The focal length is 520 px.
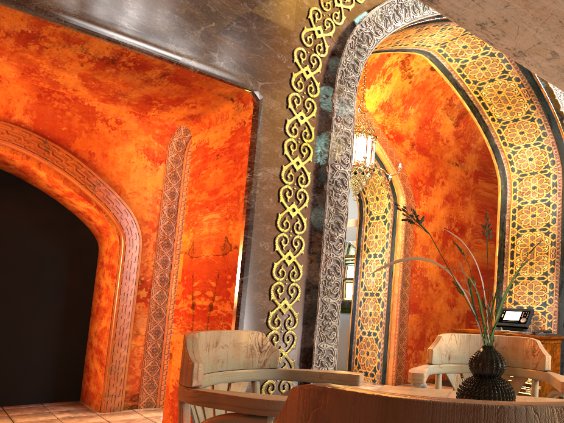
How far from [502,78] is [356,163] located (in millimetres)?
2122

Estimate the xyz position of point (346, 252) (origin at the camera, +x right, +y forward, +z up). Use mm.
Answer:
(1308, 10694, -828)

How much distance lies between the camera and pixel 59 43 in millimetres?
3472

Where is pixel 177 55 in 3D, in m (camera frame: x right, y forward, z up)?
(-0.63, 3.54, 0.95)

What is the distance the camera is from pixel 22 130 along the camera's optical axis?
6.08 m

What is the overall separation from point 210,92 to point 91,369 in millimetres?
4148

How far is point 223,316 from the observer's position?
3705 millimetres

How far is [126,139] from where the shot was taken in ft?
21.7

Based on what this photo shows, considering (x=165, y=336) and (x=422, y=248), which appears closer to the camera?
(x=165, y=336)

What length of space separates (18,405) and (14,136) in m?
2.96

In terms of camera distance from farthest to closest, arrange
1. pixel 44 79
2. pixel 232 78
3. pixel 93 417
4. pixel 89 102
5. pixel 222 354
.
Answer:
pixel 89 102, pixel 93 417, pixel 44 79, pixel 232 78, pixel 222 354

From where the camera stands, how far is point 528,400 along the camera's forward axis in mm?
1878

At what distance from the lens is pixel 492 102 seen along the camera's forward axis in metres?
6.39

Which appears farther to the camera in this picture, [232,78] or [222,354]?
[232,78]

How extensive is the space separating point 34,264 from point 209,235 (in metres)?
3.48

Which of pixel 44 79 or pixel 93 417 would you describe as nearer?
pixel 44 79

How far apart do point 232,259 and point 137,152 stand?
3351 millimetres

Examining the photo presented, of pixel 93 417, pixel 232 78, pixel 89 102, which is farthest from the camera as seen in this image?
pixel 89 102

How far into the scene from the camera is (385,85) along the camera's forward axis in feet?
27.6

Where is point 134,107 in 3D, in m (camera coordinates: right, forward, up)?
(-1.10, 4.42, 0.78)

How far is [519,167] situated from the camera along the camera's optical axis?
21.8ft

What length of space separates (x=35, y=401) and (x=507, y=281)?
5.90 metres

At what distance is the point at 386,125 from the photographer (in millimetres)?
8716
